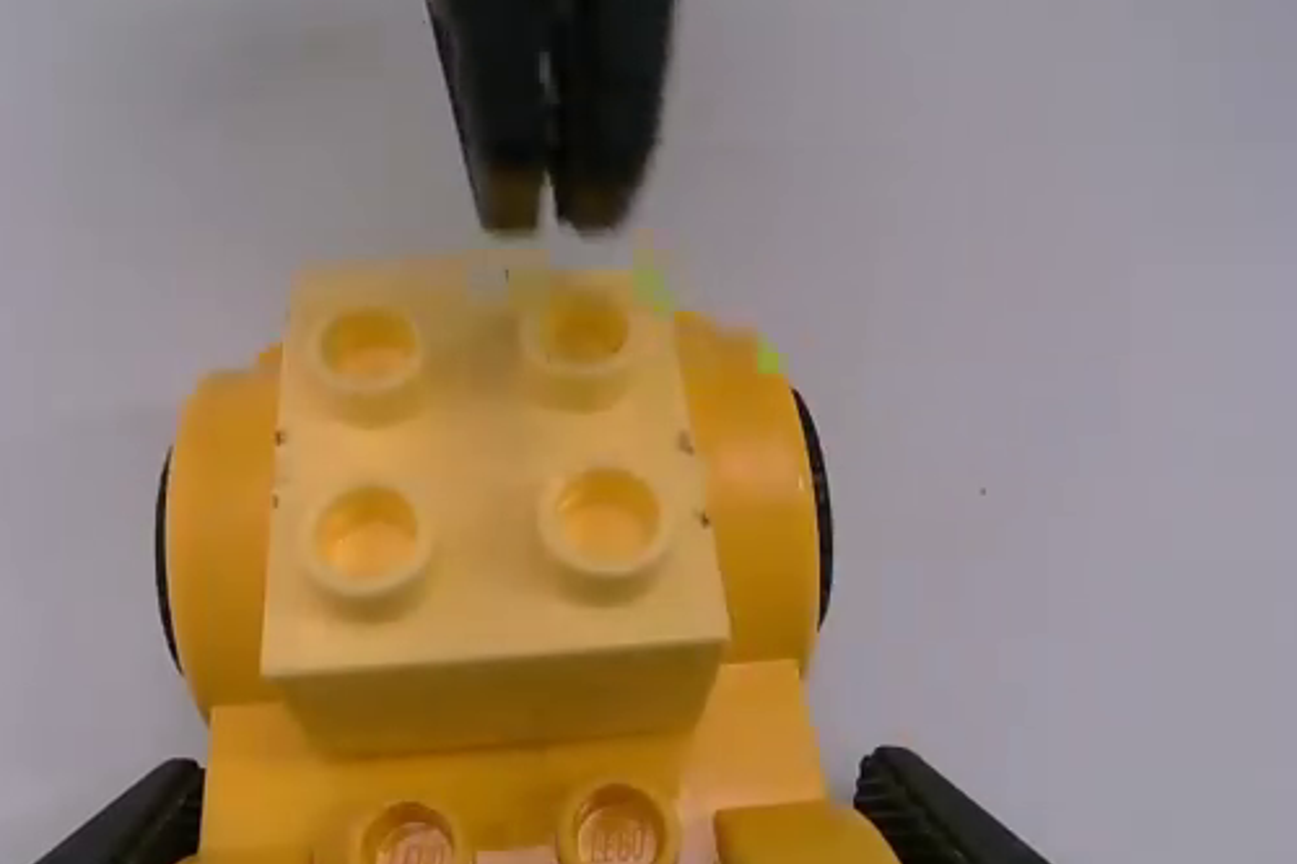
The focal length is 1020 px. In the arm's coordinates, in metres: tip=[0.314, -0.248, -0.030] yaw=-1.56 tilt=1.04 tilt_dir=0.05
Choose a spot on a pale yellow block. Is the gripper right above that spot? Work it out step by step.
Pale yellow block: pixel (486, 595)
Going straight down, the gripper lands at: (536, 813)
Gap right in the image ≈ -0.001 m
Gap up in the image ≈ 0.006 m
Image right, in the arm's axes = (cos(yaw), sin(yaw)) = (cos(-1.56), sin(-1.56)) = (0.011, -1.000)
Image up, in the arm's axes = (-sin(yaw), cos(yaw)) = (1.000, 0.011)
Move = gap right · image right + gap up · image up = -0.001 · (0.011, -1.000) + 0.006 · (1.000, 0.011) = (0.006, 0.001) m
Target = tip + move = (0.314, -0.248) + (0.006, 0.001) = (0.320, -0.247) m
Length of the move = √(0.006² + 0.001²) = 0.006 m
Lined up (within 0.02 m)? 0.006 < 0.02, so yes
